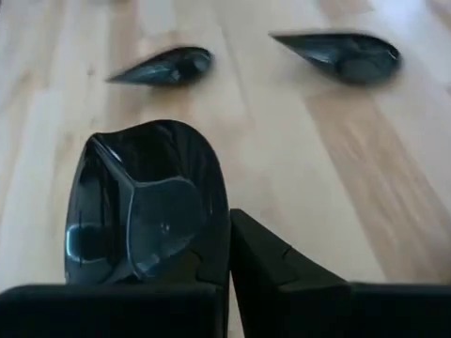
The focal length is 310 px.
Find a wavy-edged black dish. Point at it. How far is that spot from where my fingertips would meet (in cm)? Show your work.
Where the fingertips would meet: at (230, 225), depth ≈ 11.0 cm
Wavy-edged black dish: at (353, 56), depth ≈ 23.5 cm
Forward = object depth − fingertip depth = 23.5 − 11.0 = 12.5 cm
Right of the fingertips ≈ 10.8 cm
Down from the fingertips ≈ -10.9 cm
Total distance = √(forward² + right² + down²) = √(12.5² + 10.8² + (-10.9)²) = 19.8 cm
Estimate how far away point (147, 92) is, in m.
0.293
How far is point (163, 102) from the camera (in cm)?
28.0
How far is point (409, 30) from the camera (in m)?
0.249
